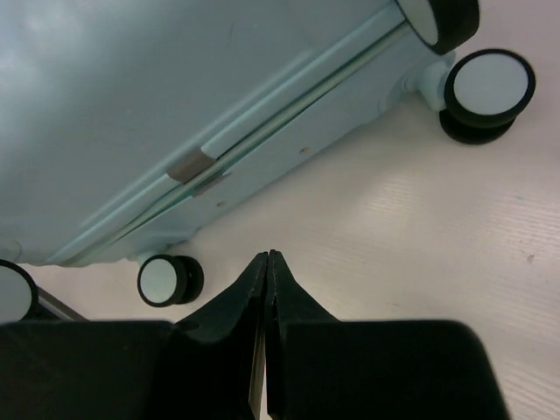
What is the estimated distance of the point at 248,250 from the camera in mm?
364

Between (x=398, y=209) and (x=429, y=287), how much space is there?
68 mm

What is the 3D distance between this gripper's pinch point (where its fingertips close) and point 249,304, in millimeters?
63

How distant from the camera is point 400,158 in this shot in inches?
11.72

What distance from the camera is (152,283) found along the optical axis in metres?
0.361

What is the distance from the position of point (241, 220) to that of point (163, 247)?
96mm

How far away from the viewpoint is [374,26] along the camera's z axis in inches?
7.22

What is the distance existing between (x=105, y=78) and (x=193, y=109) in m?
0.048

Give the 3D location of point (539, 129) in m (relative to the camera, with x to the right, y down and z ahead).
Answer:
(0.190, -0.062, 0.252)

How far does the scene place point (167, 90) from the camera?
0.178 metres

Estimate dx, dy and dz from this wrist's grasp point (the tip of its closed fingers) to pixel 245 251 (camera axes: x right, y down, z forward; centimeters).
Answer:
(-3.3, 2.2, 21.6)

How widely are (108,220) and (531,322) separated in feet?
1.039

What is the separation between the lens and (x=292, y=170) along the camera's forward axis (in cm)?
34.5

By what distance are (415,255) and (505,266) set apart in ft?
0.211

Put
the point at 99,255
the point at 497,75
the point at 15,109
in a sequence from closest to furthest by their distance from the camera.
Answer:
1. the point at 15,109
2. the point at 497,75
3. the point at 99,255

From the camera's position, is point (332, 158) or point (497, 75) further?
point (332, 158)

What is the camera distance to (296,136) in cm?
26.3

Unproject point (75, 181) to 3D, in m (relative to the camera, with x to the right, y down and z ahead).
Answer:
(-0.129, -0.019, 0.214)

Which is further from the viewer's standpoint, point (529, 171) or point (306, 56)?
point (529, 171)

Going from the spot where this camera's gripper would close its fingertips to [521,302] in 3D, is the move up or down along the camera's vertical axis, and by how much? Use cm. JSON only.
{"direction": "down", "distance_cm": 4.6}

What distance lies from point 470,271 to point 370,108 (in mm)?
151

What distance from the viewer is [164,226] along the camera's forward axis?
12.66 inches

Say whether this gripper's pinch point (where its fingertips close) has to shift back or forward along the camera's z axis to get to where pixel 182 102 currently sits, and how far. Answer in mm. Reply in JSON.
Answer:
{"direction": "forward", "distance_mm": 39}

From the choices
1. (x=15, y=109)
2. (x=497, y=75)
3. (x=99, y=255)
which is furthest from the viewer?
(x=99, y=255)

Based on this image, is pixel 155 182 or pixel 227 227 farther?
pixel 227 227

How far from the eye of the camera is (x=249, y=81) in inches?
7.52

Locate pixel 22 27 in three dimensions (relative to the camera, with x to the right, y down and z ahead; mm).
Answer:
(-112, -80, 148)
